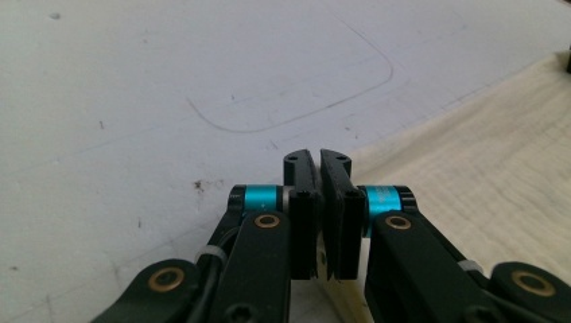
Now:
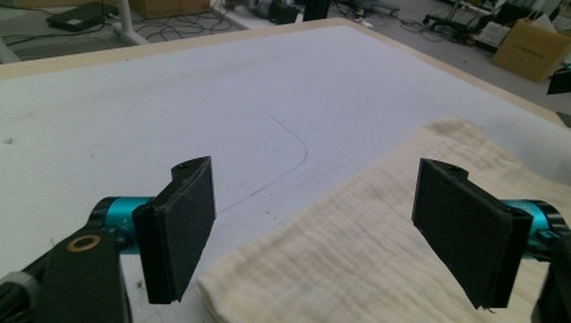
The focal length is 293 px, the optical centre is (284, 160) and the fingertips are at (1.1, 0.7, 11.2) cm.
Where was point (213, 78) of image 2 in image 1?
out of view
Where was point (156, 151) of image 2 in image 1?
[217, 46]
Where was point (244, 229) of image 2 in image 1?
[320, 142]
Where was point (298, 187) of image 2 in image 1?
[383, 107]
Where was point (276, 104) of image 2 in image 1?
[355, 15]
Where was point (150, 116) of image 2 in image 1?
[210, 10]
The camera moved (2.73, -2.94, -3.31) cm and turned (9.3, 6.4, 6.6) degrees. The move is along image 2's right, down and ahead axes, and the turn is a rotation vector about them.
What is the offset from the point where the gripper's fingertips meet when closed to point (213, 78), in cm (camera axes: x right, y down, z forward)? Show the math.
Same point in image 1: out of view, so can't triangulate
Depth by eye: about 31.9 cm
Right of the camera = (x - centre x) * depth / focal length = (213 - 284) * 31.9 / 293 = -7.7 cm
Down from the camera = (y - centre y) * depth / focal length = (78 - 160) * 31.9 / 293 = -8.9 cm
From the fingertips = (right, down, depth) - fingertips = (-7.7, -8.9, 31.9) - (1.1, 0.7, 11.2) = (-8.8, -9.6, 20.7) cm
Between the fingers? no
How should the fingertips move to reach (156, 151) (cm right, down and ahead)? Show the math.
Same point in image 1: (217, 46)
Lens distortion: small
Corrected for the turn = (217, 46) rotated by (-9.3, -6.4, -6.6) degrees = (176, 105)
Parallax in y = 105 - 151 = -46 px
Pixels from centre = 105 - 160 = -55 px
Depth = (focal length * move down - pixels from centre * move ahead) / parallax = (293 * (-2.94) - (-55) * (-3.31)) / (-46) = (-861.42 - 182.05) / (-46) = -1043.47 / (-46) = 22.7 cm
Right of the camera = (x - centre x) * depth / focal length = (156 - 284) * 22.7 / 293 = -9.9 cm
Down from the camera = (y - centre y) * depth / focal length = (151 - 160) * 22.7 / 293 = -0.7 cm
From the fingertips = (right, down, depth) - fingertips = (-9.9, -0.7, 22.7) - (1.1, 0.7, 11.2) = (-11.0, -1.4, 11.5) cm
Between the fingers? no
